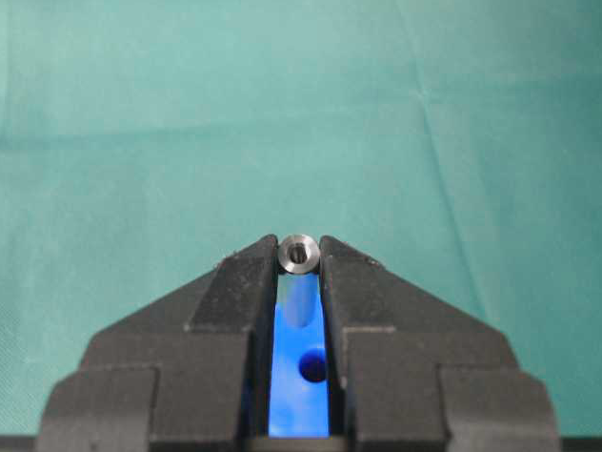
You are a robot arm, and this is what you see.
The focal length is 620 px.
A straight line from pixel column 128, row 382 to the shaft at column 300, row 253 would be 7.2cm long.
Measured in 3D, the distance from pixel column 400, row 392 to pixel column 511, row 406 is 1.4cm.
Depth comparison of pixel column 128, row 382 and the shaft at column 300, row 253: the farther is the shaft at column 300, row 253.
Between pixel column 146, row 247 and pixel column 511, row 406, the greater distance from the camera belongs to pixel column 146, row 247.
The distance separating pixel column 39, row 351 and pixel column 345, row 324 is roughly 22.5cm.
